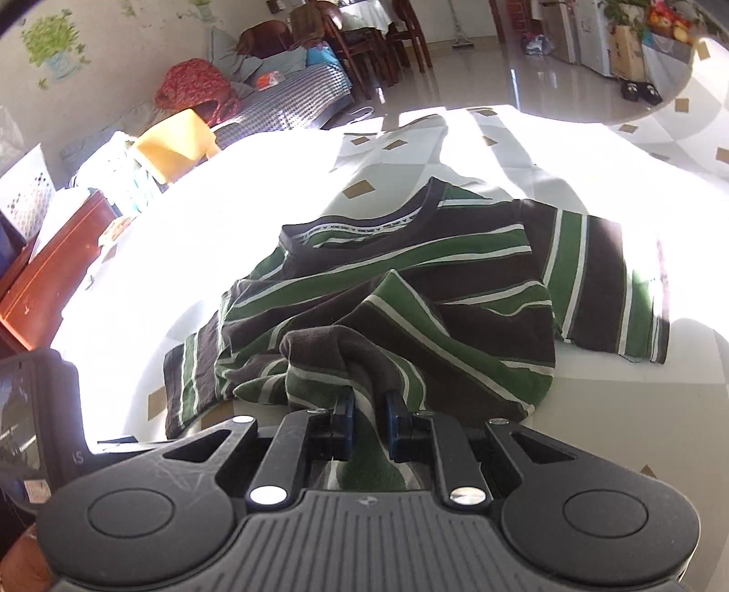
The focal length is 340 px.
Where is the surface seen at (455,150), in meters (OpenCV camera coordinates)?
(0.145, -0.279, 0.512)

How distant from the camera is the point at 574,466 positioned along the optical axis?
0.197ft

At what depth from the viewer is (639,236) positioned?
0.871 ft

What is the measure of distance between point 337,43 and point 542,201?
217.9 centimetres

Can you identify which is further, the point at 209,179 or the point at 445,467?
the point at 209,179

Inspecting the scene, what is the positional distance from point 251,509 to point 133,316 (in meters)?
0.498

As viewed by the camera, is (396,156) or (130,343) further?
(396,156)

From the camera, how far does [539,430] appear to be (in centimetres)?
19.0

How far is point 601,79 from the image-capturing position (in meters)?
1.557

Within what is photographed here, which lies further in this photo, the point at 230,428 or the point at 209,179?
the point at 209,179

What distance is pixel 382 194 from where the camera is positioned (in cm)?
43.3

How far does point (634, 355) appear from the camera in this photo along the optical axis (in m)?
0.194

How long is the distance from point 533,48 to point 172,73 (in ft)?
10.690

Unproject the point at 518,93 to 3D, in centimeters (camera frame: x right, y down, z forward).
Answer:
(95.1, -141.5, 166.7)

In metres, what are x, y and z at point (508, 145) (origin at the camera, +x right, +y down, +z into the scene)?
(0.241, -0.294, 0.501)

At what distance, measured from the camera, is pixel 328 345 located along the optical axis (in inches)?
5.39

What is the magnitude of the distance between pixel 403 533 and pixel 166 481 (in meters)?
0.048

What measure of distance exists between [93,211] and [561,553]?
3.215 ft

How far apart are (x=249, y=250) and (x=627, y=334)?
478 millimetres

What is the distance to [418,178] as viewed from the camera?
1.498 ft

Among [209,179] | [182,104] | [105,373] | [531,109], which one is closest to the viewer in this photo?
[105,373]

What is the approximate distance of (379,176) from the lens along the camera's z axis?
475 millimetres

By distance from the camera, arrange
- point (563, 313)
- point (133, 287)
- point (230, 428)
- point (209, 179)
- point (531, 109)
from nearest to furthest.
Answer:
point (230, 428) < point (563, 313) < point (133, 287) < point (209, 179) < point (531, 109)
